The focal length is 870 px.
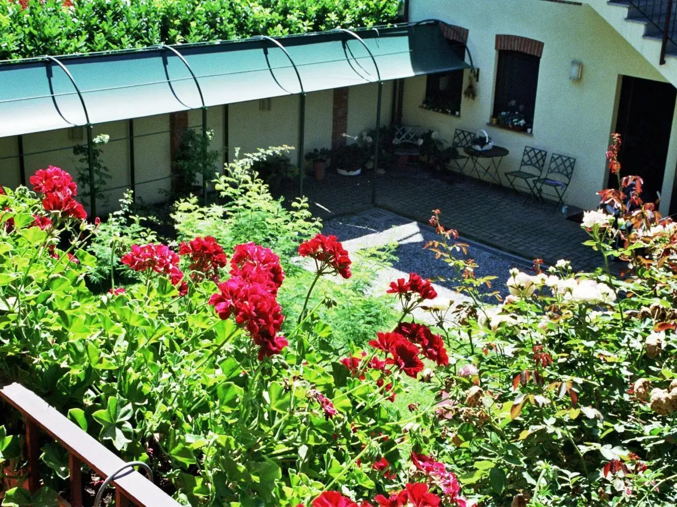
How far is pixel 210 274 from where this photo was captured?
3.12 metres

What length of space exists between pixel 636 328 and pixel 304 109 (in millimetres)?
10355

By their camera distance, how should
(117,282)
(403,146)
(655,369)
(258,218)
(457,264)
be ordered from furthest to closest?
(403,146) → (117,282) → (258,218) → (457,264) → (655,369)

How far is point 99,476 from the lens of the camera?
2.24 m

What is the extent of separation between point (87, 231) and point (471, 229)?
223 inches

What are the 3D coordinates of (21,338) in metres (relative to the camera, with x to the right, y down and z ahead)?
(-0.89, 0.24, 2.45)

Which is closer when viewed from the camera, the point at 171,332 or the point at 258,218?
the point at 171,332

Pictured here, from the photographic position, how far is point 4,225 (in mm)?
2965

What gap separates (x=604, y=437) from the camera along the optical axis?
2.93 meters

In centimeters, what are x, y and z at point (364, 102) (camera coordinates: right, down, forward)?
(48, -278, 1595)

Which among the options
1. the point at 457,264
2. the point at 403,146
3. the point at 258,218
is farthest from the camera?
the point at 403,146

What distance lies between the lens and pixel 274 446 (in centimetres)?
230

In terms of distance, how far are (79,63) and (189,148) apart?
7.07 ft

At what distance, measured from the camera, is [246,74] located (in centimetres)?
1225

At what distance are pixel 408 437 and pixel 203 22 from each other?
448 inches

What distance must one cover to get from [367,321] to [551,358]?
349 cm

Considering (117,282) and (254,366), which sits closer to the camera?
(254,366)

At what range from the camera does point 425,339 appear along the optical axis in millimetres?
2750

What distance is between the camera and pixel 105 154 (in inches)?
484

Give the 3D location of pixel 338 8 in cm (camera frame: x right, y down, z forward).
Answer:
(0, -421, 1491)

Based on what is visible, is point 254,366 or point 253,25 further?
point 253,25

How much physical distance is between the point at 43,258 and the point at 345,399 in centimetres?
117

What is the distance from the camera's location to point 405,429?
287cm
